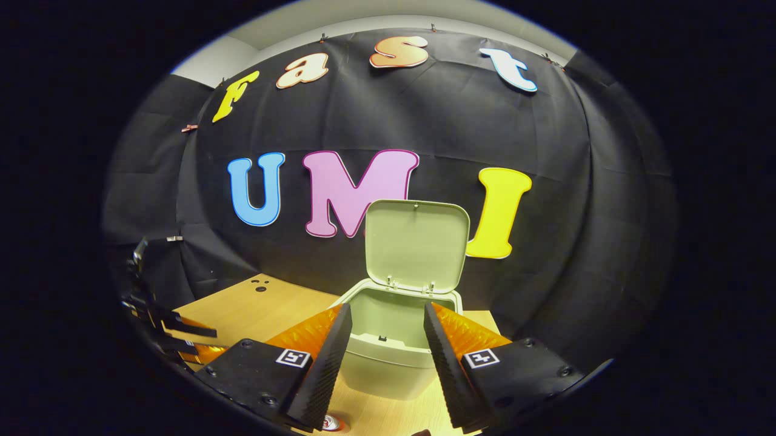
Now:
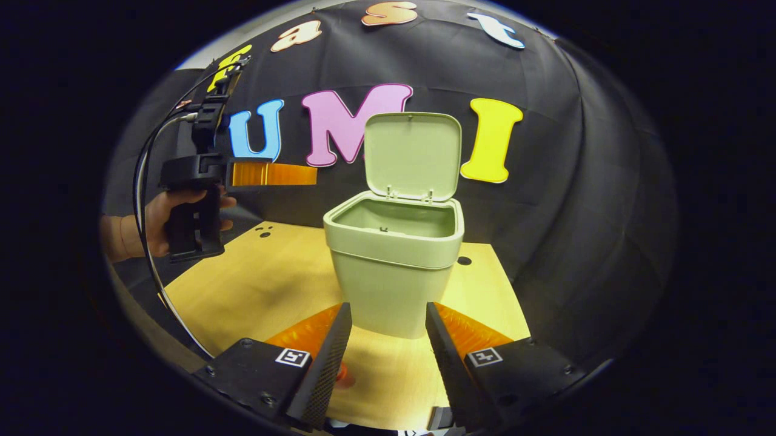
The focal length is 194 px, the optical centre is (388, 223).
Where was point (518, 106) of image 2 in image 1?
[527, 173]
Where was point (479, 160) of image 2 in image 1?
[484, 237]
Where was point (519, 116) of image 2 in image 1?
[527, 185]
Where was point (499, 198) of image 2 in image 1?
[500, 270]
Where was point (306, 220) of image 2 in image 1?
[303, 280]
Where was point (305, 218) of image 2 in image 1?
[303, 278]
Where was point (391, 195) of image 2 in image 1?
[391, 285]
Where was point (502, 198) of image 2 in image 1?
[504, 269]
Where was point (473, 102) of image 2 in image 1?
[481, 173]
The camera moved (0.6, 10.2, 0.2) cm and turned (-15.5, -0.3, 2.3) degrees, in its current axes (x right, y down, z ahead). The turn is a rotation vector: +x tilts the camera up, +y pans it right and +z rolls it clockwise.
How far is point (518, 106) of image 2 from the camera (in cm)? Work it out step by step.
Same point in image 1: (527, 173)
Lens distortion: too large to triangulate
Estimated depth: about 35.7 cm
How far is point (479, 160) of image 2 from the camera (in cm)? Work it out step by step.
Same point in image 1: (484, 237)
Lens distortion: too large to triangulate
Estimated depth: about 49.2 cm
